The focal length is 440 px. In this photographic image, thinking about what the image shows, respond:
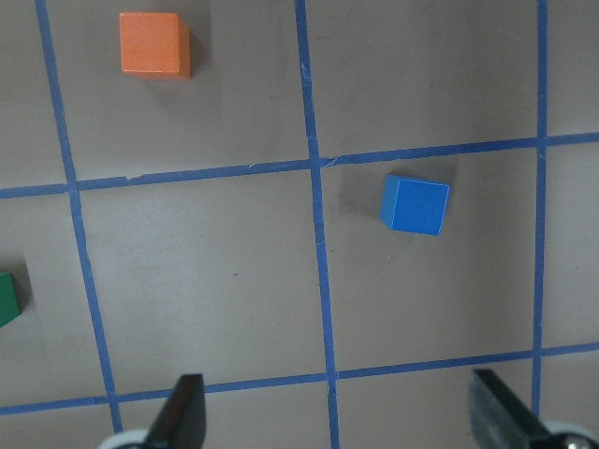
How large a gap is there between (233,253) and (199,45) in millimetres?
208

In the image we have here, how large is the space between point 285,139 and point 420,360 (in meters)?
0.29

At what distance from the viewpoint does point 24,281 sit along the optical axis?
45.4 centimetres

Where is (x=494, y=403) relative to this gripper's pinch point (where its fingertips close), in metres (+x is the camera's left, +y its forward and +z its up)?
(-0.043, -0.036, 0.006)

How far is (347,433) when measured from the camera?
506 millimetres

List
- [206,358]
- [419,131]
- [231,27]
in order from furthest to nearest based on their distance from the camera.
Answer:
[206,358] > [419,131] > [231,27]

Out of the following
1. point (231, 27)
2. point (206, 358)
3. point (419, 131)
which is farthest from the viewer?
point (206, 358)

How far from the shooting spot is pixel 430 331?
487mm

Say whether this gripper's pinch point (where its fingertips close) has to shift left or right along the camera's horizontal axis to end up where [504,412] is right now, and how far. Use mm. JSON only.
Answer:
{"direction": "right", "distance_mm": 44}

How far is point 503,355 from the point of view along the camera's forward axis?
0.50 meters

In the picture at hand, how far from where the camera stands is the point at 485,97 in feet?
1.44

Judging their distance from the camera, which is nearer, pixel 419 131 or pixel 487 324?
pixel 419 131

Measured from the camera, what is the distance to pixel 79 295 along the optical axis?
460 mm

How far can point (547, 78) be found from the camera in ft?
1.44

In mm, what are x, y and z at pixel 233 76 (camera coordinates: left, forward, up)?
(66, 425, 145)

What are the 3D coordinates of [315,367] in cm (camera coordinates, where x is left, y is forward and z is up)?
(-1.6, 48.9, -16.0)

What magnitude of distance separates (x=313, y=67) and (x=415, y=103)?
10.8 cm

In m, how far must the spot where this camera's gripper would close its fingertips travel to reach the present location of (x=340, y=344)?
0.34

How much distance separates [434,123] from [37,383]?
50.9 cm

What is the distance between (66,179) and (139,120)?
0.10 metres

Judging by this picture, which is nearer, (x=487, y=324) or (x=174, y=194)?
(x=174, y=194)

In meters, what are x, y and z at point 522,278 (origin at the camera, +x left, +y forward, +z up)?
(-0.244, 0.479, -0.059)

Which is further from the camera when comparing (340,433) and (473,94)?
(340,433)

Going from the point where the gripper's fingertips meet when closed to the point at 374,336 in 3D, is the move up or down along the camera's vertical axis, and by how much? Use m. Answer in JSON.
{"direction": "down", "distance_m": 0.067}

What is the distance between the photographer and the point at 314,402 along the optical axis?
19.57 inches

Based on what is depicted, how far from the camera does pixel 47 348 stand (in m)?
0.47

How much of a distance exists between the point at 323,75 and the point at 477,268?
0.26m
